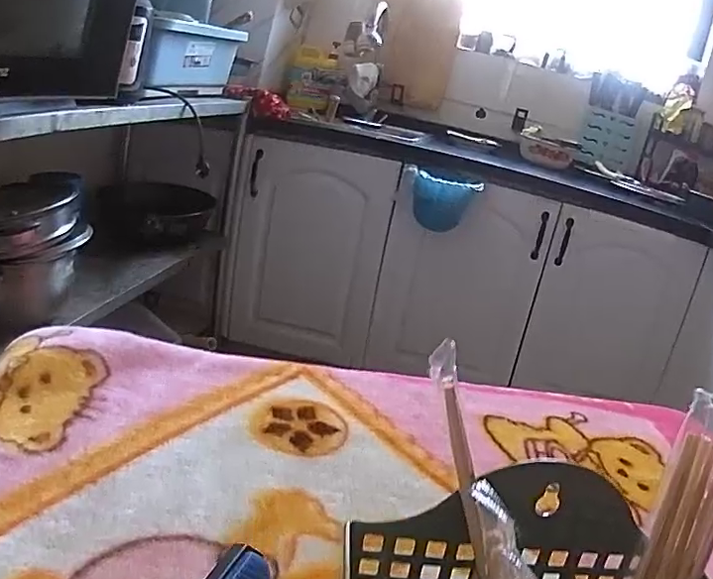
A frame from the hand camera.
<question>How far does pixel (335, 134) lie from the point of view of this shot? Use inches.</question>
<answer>It's 60.3 in away.</answer>
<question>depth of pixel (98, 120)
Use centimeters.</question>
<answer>Roughly 91.5 cm from the viewpoint.</answer>
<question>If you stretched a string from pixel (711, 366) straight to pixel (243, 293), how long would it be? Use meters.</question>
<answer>About 1.239 m, straight-line.</answer>
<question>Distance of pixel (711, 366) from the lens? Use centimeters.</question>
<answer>It's about 124.2 cm away.</answer>
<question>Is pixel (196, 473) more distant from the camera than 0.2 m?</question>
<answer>Yep</answer>
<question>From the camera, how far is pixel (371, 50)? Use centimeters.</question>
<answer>173.3 cm, roughly.</answer>
